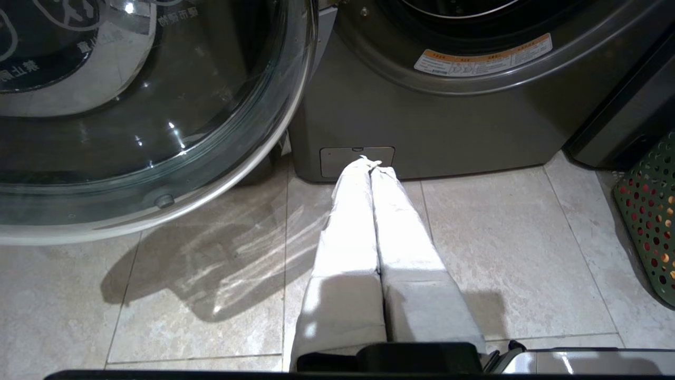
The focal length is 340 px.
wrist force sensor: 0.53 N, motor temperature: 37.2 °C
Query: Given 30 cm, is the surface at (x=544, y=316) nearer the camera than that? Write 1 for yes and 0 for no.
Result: 0
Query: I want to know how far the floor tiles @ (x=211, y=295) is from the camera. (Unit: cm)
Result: 70.7 cm
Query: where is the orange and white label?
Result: it's on the front of the grey machine, just below its round opening.
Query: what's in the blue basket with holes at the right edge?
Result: the basket is green, not blue
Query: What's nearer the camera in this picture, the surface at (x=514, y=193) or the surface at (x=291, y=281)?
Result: The surface at (x=291, y=281)
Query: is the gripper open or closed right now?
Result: closed, or very nearly
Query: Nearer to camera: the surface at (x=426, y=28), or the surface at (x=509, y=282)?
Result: The surface at (x=426, y=28)
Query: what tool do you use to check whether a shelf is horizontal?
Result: a spirit level
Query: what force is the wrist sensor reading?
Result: 0.53 N
